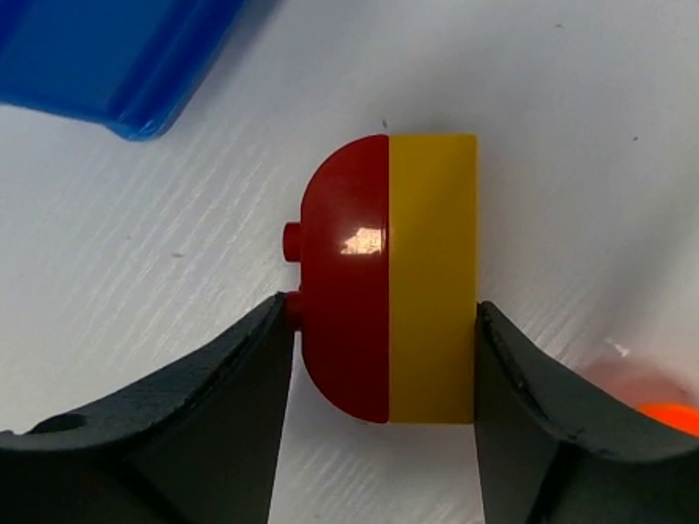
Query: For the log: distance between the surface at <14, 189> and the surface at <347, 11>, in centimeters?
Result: 10.2 cm
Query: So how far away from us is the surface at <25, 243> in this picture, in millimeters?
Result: 176 mm
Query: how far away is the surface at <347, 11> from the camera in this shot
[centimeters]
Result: 16.0 cm
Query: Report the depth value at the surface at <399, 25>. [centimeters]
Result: 15.9 cm
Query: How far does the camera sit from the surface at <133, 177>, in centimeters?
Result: 17.1 cm
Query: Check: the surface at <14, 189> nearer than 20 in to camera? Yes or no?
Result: yes
